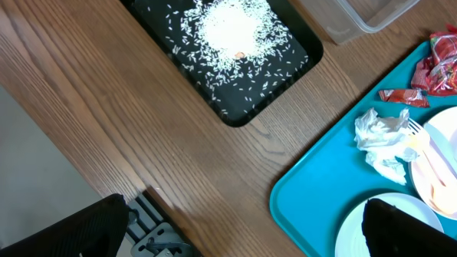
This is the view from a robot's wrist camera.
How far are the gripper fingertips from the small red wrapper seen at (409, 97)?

I'd put it at 0.401 m.

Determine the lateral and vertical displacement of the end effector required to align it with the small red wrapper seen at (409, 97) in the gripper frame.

Move 0.260 m to the right and 0.068 m down.

